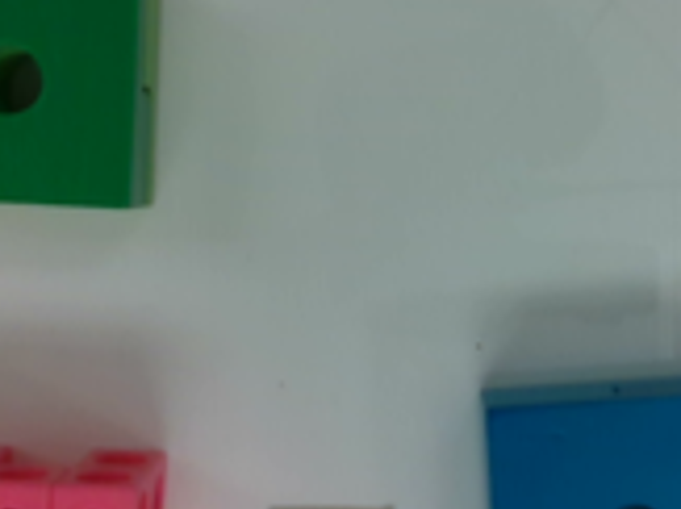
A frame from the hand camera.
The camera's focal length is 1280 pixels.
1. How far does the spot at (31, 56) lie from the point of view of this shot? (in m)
0.329
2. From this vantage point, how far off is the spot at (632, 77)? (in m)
0.337
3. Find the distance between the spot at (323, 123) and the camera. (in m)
0.342
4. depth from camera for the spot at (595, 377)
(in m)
0.342
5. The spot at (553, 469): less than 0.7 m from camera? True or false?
True
